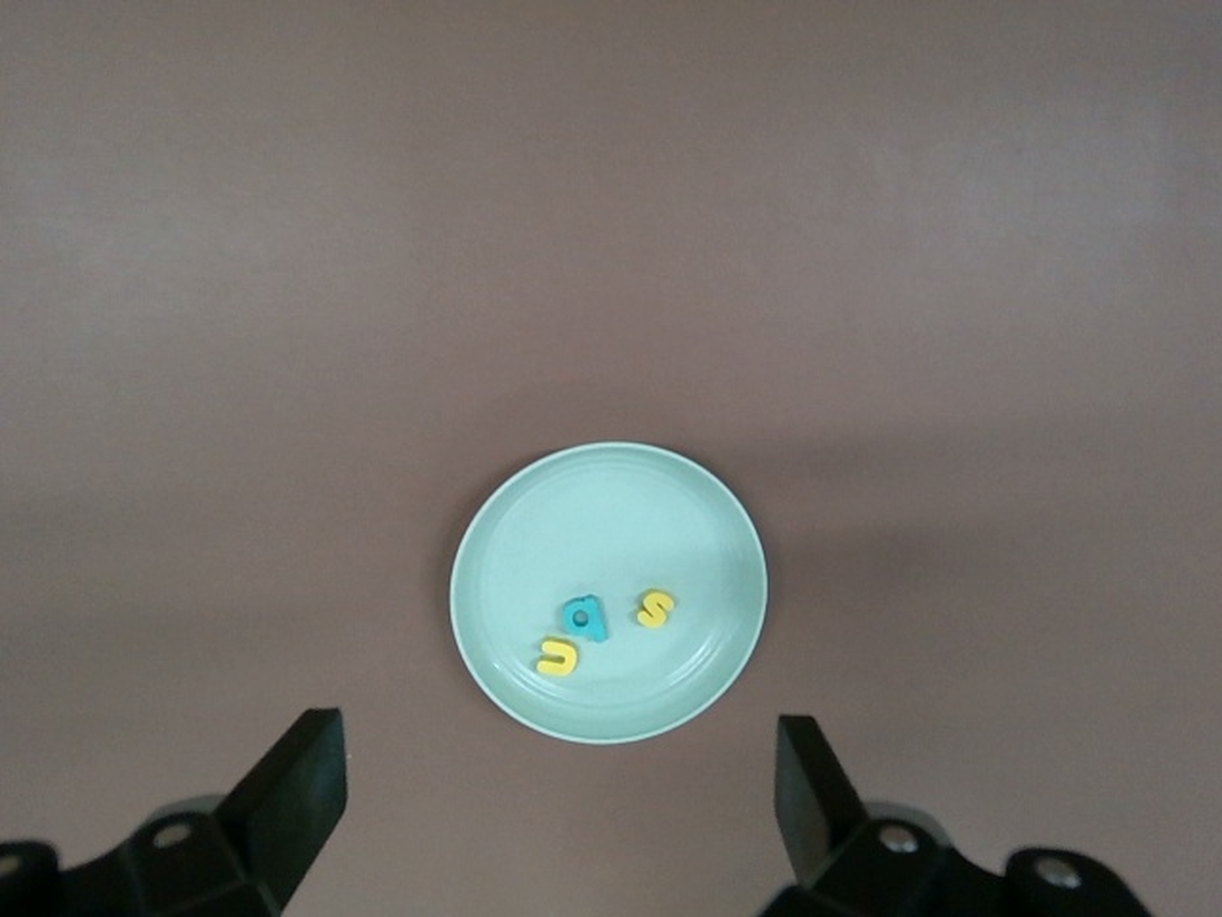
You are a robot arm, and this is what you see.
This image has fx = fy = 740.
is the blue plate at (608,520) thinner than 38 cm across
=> Yes
